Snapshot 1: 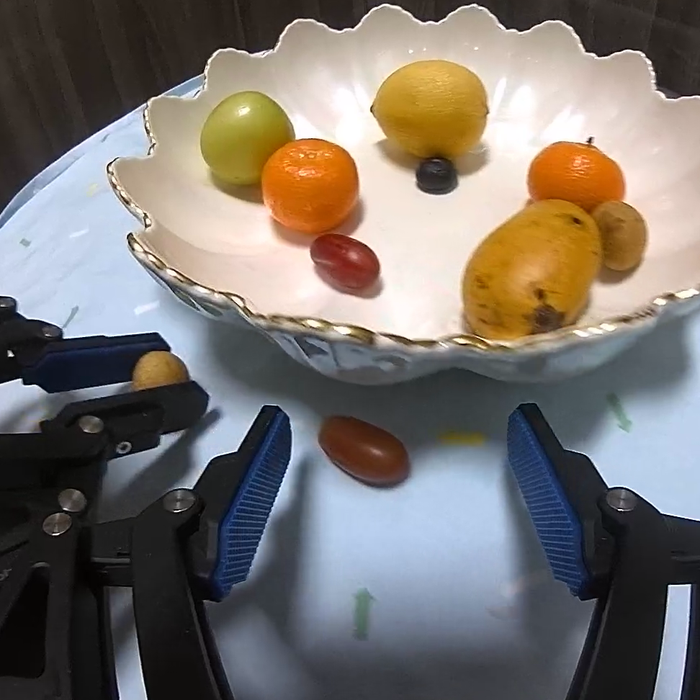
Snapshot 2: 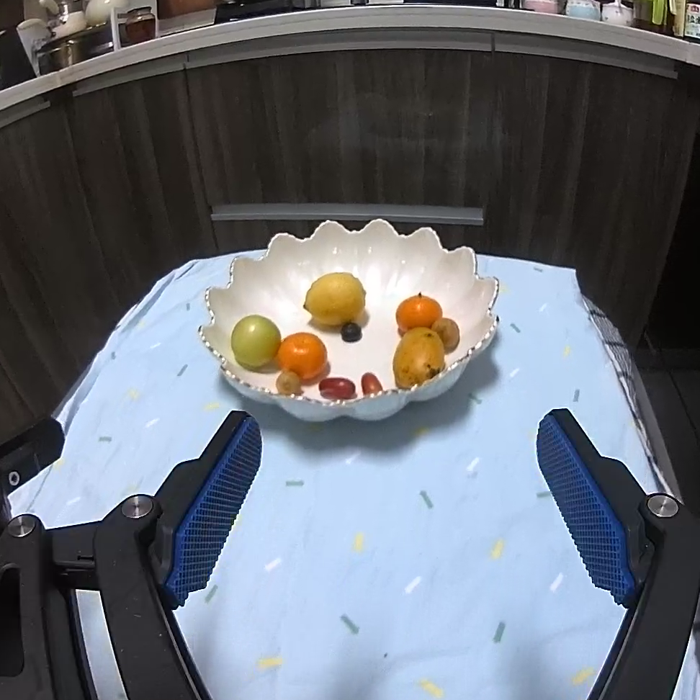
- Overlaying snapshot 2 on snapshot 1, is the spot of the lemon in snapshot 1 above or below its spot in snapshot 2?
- above
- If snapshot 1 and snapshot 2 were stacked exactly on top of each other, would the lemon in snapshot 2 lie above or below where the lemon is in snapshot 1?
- below
